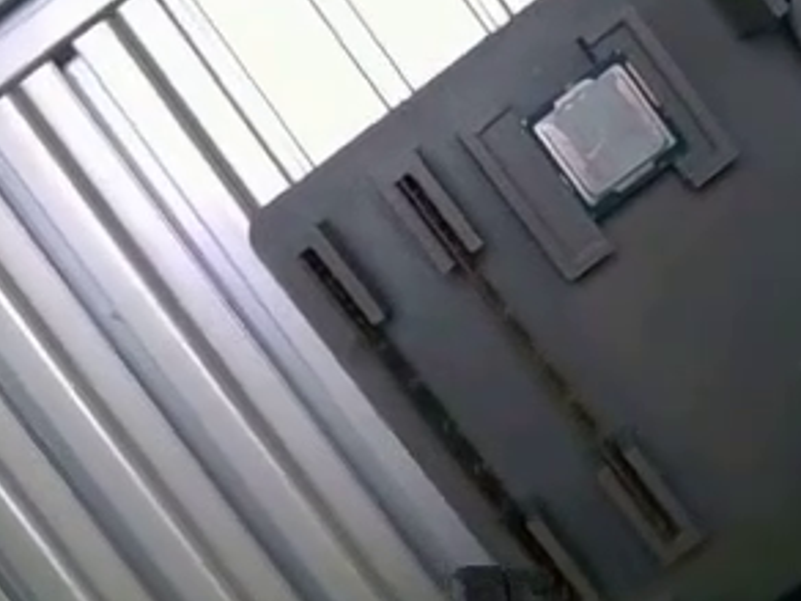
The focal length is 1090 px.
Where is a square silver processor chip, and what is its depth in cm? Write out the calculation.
Pixel: (607, 138)
Edges: (571, 86), (640, 179)
Span in the image = √((640 − 571)² + (179 − 86)²) = 116 px
Actual span ≈ 3.4 cm
Depth = focal length × actual span ÷ span in the image = 1090 × 3.4 ÷ 116 = 31.9 cm
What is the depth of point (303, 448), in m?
0.35
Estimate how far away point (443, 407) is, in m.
0.34
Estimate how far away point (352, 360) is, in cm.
33.8
